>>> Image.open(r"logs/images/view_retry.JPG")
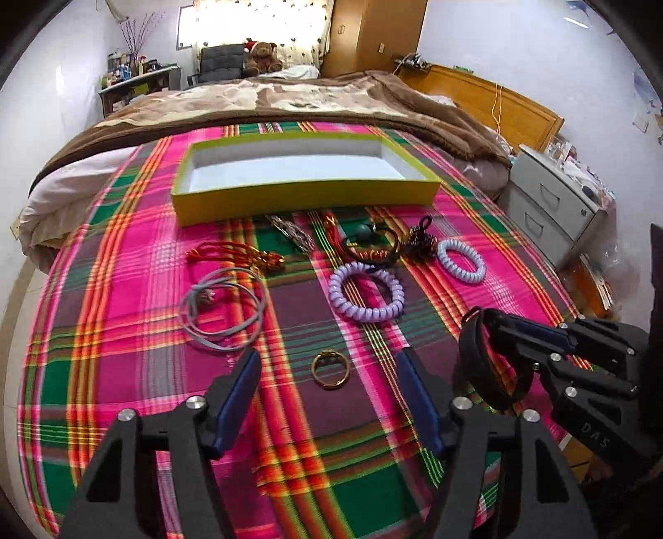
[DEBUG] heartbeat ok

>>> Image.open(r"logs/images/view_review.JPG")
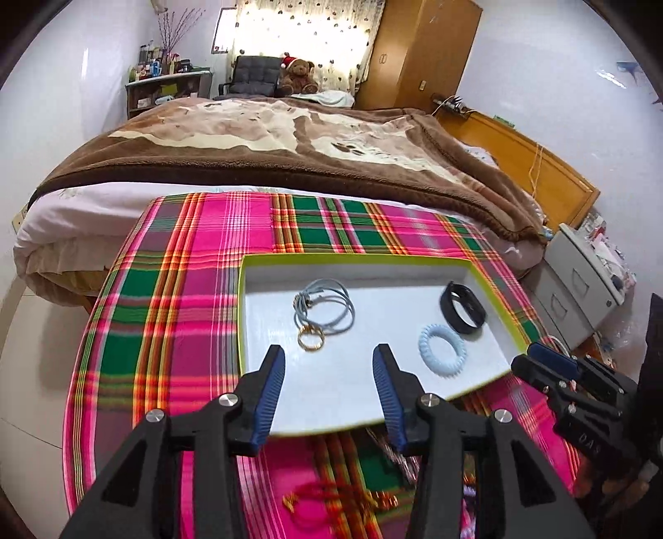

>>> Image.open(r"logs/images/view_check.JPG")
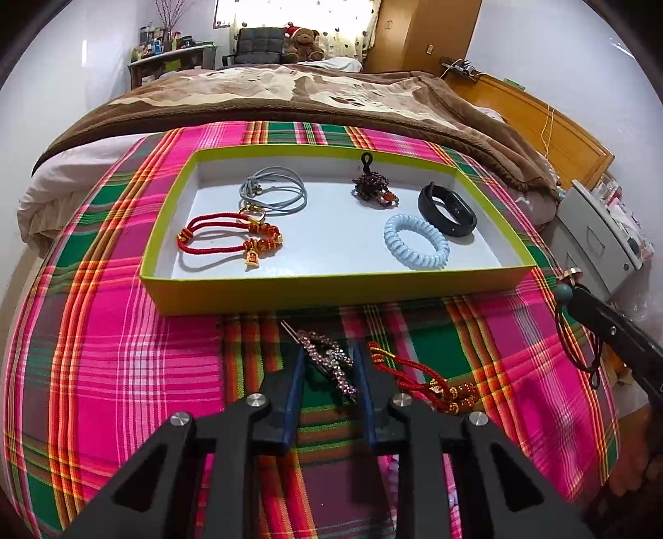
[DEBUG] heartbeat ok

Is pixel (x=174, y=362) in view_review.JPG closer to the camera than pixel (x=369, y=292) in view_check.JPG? No
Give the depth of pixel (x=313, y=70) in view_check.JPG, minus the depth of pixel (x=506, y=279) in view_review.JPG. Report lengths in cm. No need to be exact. 83
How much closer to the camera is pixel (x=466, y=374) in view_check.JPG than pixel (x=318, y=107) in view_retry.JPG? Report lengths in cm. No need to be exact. 70
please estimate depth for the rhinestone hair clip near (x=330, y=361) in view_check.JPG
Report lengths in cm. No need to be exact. 12
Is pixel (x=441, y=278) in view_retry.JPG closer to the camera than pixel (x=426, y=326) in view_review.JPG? Yes
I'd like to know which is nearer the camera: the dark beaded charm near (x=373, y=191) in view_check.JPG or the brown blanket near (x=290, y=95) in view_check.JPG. dark beaded charm
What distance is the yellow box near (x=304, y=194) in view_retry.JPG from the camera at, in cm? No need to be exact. 21
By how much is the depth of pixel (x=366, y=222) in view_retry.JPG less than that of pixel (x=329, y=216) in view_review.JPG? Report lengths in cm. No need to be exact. 12
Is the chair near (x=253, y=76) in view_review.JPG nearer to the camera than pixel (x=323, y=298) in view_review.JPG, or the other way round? pixel (x=323, y=298) in view_review.JPG
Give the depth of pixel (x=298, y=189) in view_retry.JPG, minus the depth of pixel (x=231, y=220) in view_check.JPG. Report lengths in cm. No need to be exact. 3
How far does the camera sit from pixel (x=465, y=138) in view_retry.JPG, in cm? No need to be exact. 71
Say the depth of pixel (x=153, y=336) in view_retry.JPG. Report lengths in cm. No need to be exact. 13
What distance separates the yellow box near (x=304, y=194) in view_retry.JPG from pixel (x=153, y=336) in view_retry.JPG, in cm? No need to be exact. 17
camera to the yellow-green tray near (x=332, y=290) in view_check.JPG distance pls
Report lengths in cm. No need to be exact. 13
